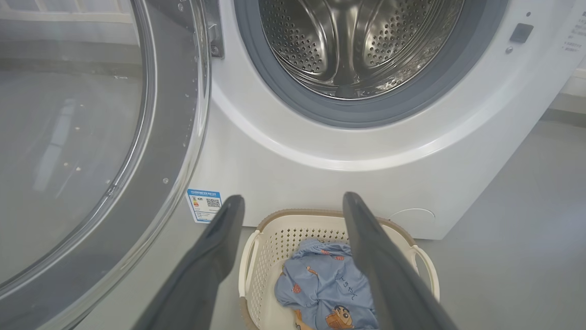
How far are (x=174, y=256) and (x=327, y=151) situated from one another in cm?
39.1

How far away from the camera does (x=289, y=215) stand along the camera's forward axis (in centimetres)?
48.3

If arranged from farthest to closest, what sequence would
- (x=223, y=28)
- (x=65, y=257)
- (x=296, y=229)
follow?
1. (x=296, y=229)
2. (x=223, y=28)
3. (x=65, y=257)

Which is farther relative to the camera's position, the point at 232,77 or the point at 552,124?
the point at 552,124

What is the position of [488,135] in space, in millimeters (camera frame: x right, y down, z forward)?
(302, -45, 379)

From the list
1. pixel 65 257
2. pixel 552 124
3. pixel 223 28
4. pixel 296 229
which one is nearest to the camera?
pixel 65 257

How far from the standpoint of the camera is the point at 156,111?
23.8cm

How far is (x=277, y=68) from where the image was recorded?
34.8 cm

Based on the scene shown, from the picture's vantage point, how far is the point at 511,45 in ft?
0.990

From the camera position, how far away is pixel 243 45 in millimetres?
319

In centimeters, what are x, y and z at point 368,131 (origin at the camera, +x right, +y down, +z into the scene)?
(12.3, -5.5, 41.1)

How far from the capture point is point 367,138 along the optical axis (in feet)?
1.374

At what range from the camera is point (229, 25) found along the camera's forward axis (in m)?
0.301

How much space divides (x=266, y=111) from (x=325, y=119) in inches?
3.63

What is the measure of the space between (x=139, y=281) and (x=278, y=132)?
405 mm

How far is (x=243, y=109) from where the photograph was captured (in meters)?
0.383

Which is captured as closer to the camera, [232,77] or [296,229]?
[232,77]

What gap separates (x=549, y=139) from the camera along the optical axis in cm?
96.8

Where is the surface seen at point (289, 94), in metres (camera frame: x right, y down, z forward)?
(-0.006, -0.103, 0.368)

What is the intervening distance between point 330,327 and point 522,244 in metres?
0.546

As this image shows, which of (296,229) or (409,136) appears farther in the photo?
(296,229)

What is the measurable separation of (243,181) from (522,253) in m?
0.676

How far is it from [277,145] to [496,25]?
33.7 cm
